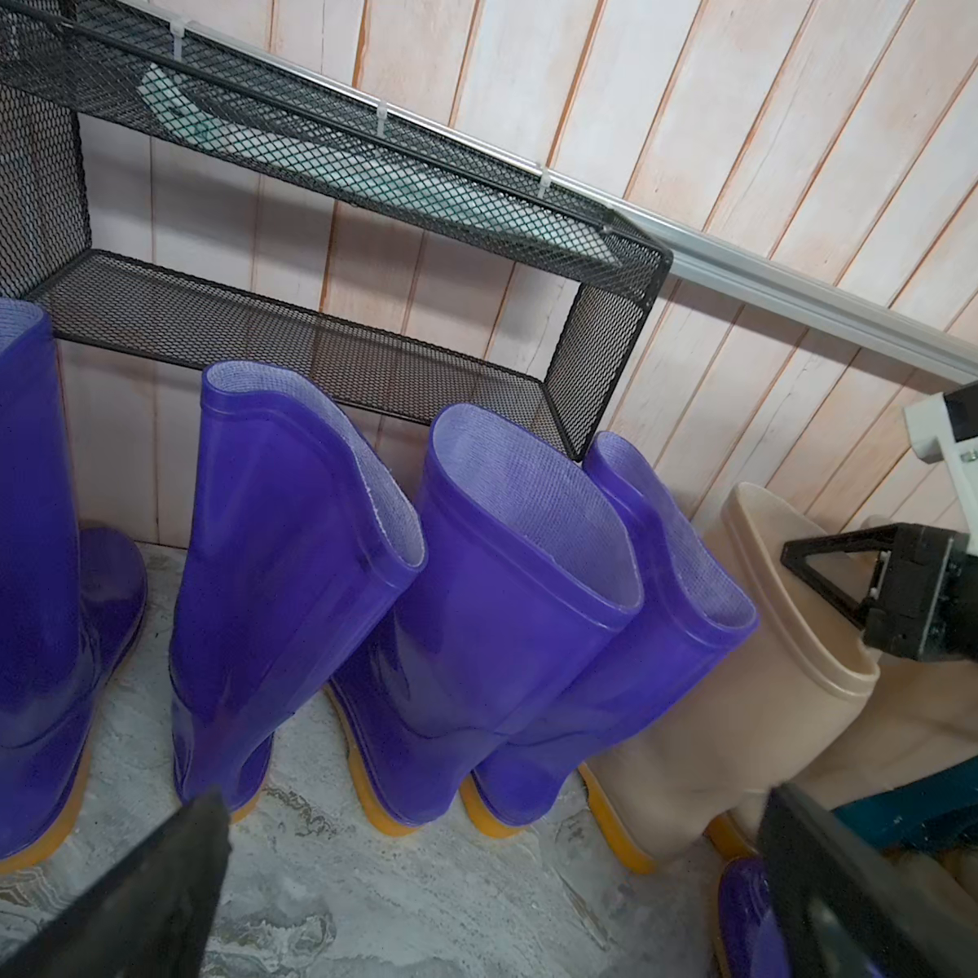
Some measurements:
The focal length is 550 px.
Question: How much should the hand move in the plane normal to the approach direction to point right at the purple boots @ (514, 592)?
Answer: 0.009m right and 0.069m down

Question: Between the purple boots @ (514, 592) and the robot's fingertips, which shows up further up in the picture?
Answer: The purple boots @ (514, 592)

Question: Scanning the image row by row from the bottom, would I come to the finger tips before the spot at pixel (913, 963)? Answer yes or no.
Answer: No

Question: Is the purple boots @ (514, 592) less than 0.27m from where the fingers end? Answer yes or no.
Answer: Yes

